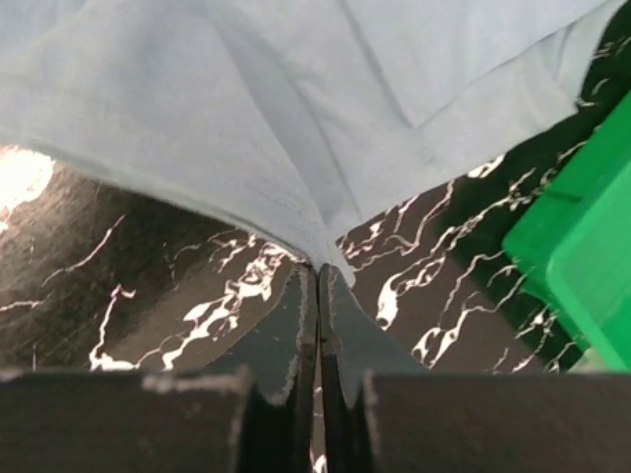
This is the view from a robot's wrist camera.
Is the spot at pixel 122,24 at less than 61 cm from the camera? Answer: Yep.
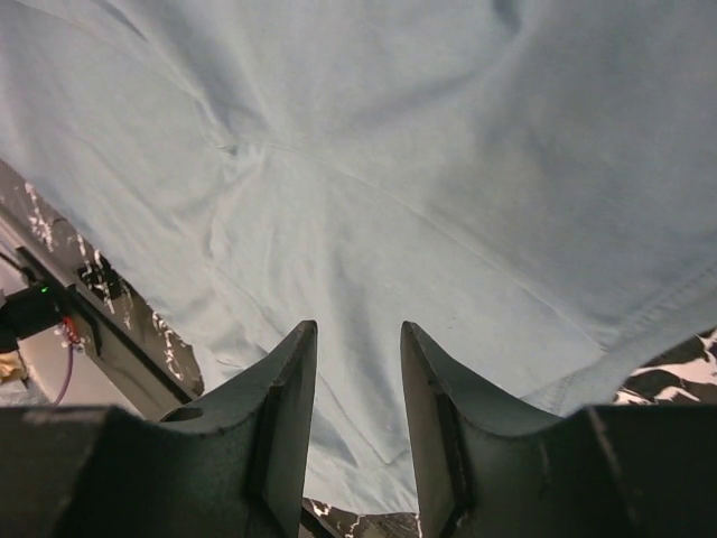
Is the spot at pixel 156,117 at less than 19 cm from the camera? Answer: Nope.
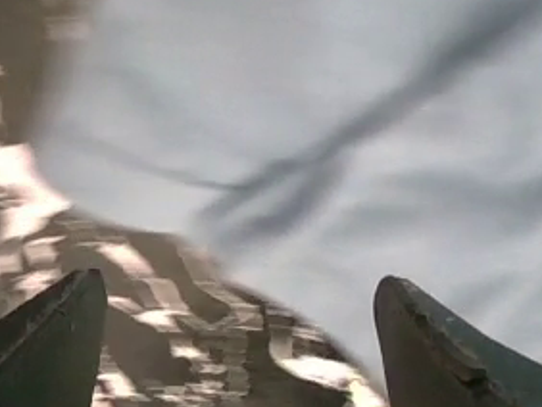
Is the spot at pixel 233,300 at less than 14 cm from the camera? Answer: Nope.
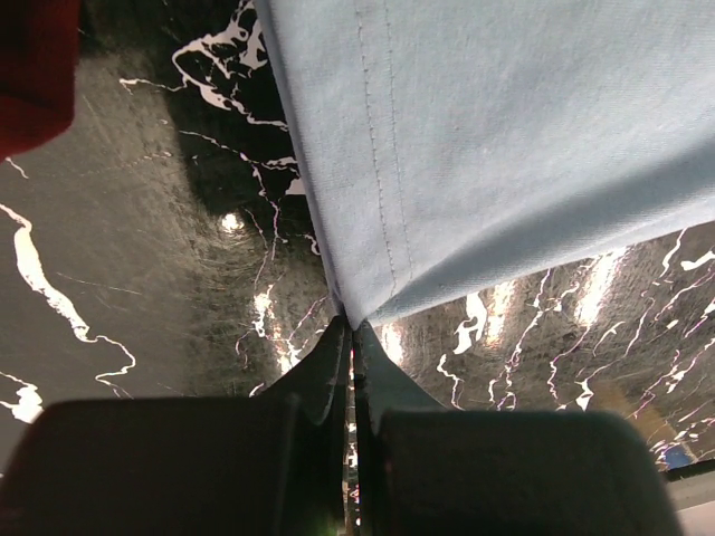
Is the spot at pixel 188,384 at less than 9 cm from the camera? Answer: Nope.
